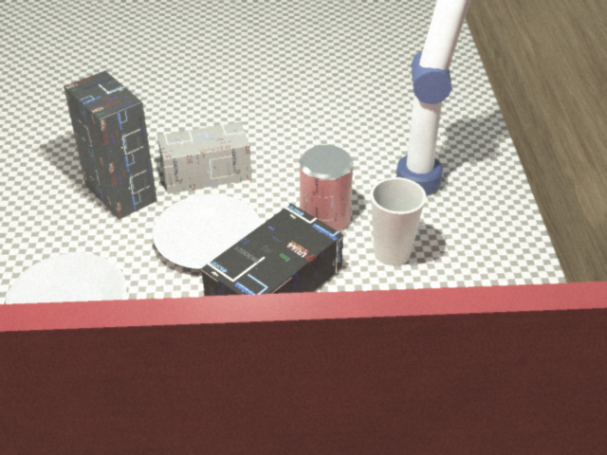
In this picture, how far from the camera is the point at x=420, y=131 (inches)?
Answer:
47.4 inches
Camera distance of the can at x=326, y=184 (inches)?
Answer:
44.8 inches
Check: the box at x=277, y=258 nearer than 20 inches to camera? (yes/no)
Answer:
No
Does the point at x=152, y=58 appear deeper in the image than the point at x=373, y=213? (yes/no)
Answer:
Yes
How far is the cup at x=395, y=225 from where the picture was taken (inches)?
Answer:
43.3 inches
